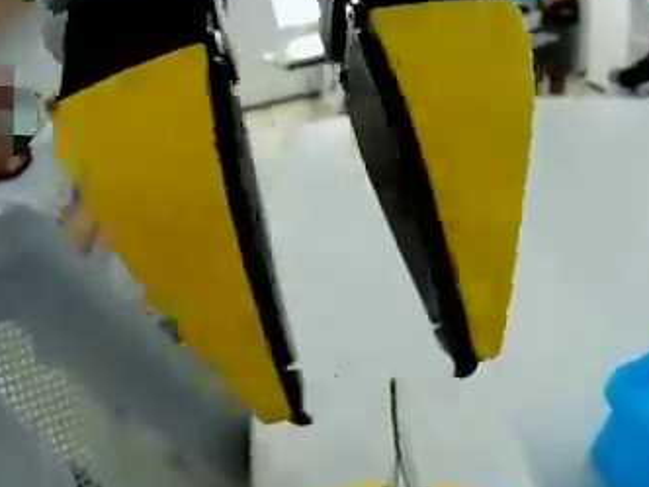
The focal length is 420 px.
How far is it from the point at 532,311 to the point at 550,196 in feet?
0.529

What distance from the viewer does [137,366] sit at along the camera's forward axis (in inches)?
6.98

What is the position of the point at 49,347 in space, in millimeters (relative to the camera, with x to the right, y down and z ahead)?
(-125, 41, 152)

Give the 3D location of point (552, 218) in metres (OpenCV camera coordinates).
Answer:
(0.188, -0.025, 0.307)

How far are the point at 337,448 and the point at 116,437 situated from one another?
0.106 m

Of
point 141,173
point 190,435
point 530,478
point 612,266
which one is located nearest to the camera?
point 141,173

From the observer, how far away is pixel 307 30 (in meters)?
3.383

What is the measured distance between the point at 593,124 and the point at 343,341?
1.669 ft

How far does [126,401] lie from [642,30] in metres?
3.814

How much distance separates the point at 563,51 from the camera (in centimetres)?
178.5

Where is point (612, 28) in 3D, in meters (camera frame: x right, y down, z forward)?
(2.277, -1.915, 2.510)

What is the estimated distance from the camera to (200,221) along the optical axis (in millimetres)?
48

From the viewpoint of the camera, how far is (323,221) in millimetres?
366

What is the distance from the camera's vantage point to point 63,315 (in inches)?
6.27

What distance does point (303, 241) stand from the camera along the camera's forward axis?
345mm

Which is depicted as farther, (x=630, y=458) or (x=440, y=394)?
(x=440, y=394)

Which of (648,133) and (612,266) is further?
(648,133)

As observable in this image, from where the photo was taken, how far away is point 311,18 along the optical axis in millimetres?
3327

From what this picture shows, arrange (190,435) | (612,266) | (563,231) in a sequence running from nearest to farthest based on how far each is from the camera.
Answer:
(190,435)
(612,266)
(563,231)

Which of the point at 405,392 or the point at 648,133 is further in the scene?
the point at 648,133

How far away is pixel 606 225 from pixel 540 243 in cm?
7.2

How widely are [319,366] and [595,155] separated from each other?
0.400 meters

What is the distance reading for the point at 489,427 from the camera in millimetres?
170
